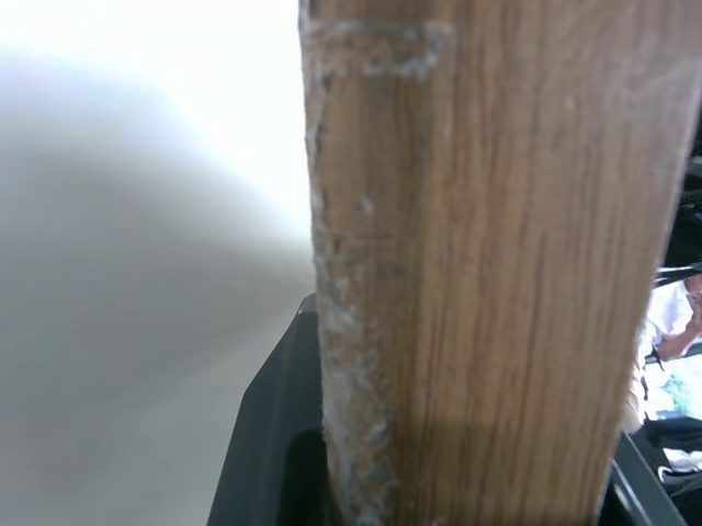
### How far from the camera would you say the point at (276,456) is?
5.8cm from the camera.

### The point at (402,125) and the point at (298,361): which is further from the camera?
the point at (298,361)

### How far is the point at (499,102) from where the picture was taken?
Roughly 3.9cm.

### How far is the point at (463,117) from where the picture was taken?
The point at (463,117) sits about 4.0cm away.

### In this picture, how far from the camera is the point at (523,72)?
Maybe 3.9cm.

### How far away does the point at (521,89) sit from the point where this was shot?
3.9cm, roughly.

